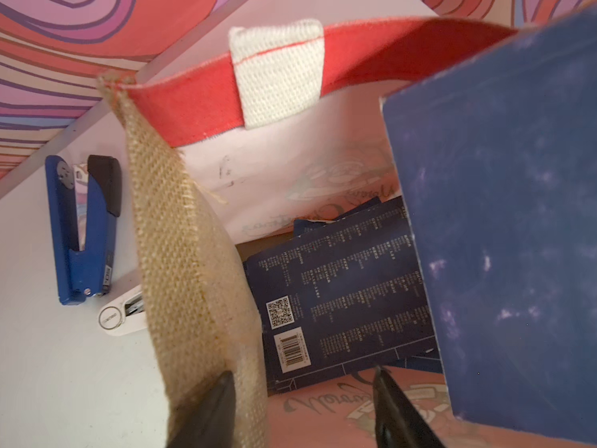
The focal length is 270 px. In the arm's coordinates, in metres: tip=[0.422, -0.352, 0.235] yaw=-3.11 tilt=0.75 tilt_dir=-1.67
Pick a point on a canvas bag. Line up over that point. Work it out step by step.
Canvas bag: pixel (243, 161)
Where the gripper would land: (280, 341)
Offset right in the picture ≈ -0.029 m
Offset up in the picture ≈ 0.102 m
Picture right, in the arm's axes = (cos(yaw), sin(yaw)) = (cos(-3.11), sin(-3.11)) = (-1.000, -0.032)
Picture up, in the arm's axes = (-sin(yaw), cos(yaw)) = (0.032, -1.000)
Move = offset right × picture right + offset up × picture up = -0.029 × (-1.000, -0.032) + 0.102 × (0.032, -1.000) = (0.032, -0.101) m
Goal = tip + move = (0.422, -0.352) + (0.032, -0.101) = (0.454, -0.453) m
Distance to move = √(0.032² + (-0.101)²) = 0.106 m
Lined up already (within 0.02 m)? 0.106 ≥ 0.02, so no
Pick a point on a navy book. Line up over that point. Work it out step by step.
Navy book: pixel (537, 141)
Where the gripper would land: (280, 341)
Offset right in the picture ≈ 0.072 m
Offset up in the picture ≈ 0.074 m
Picture right, in the arm's axes = (cos(yaw), sin(yaw)) = (cos(-3.11), sin(-3.11)) = (-1.000, -0.032)
Picture up, in the arm's axes = (-sin(yaw), cos(yaw)) = (0.032, -1.000)
Move = offset right × picture right + offset up × picture up = 0.072 × (-1.000, -0.032) + 0.074 × (0.032, -1.000) = (-0.070, -0.076) m
Goal = tip + move = (0.422, -0.352) + (-0.070, -0.076) = (0.352, -0.428) m
Distance to move = √((-0.070)² + (-0.076)²) = 0.103 m
Lined up already (within 0.02 m)? 0.103 ≥ 0.02, so no
